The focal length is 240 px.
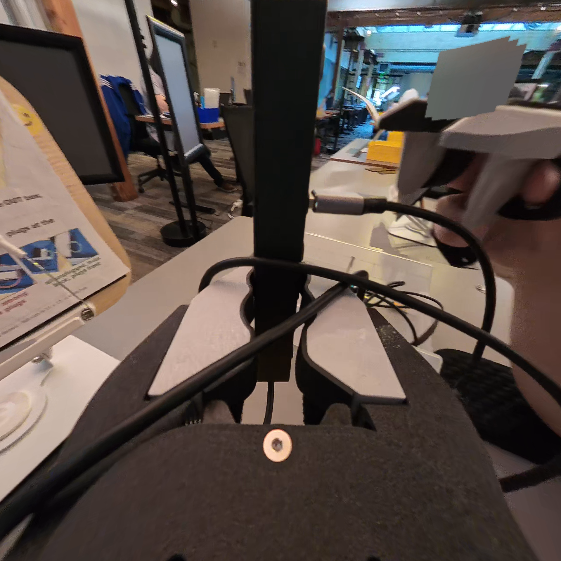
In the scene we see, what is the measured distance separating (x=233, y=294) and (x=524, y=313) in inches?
10.50

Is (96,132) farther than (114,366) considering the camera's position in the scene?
Yes

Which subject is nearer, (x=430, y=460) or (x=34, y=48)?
(x=430, y=460)

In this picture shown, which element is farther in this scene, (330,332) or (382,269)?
(382,269)

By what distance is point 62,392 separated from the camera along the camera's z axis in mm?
305

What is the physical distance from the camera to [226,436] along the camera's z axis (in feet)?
0.166

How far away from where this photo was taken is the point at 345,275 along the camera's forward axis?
0.098 metres

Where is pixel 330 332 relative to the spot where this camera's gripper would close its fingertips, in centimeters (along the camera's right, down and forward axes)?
(1.9, 2.7, -6.2)

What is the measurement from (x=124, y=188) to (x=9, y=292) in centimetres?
298.4

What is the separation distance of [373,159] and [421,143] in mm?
1834

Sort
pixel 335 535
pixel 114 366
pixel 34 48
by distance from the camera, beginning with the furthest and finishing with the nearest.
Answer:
pixel 34 48 → pixel 114 366 → pixel 335 535

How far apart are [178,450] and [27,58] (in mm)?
849

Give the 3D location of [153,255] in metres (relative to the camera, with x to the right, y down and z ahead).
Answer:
(-0.987, -0.192, 1.830)

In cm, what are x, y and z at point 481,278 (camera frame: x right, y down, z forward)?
(48.8, -0.4, 57.1)

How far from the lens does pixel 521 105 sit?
149 mm

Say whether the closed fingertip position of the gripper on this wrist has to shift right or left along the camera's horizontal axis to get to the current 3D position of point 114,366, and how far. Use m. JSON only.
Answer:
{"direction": "left", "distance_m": 0.237}

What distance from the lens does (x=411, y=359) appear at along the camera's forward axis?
0.241ft

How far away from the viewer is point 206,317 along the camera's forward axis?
0.286 ft

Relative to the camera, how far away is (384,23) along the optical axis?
4.974 metres

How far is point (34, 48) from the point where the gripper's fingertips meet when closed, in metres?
0.788

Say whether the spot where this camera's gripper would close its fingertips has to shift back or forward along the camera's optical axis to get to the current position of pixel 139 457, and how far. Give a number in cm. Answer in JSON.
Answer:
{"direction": "back", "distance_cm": 9.7}

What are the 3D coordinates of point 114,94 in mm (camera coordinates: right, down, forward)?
(-1718, -1921, 2431)

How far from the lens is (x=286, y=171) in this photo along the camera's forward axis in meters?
0.086

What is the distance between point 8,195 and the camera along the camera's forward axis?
201 mm

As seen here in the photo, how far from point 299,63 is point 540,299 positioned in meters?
0.258

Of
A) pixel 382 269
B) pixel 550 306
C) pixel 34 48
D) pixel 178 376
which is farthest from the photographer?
pixel 34 48

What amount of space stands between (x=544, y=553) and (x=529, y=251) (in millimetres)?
286
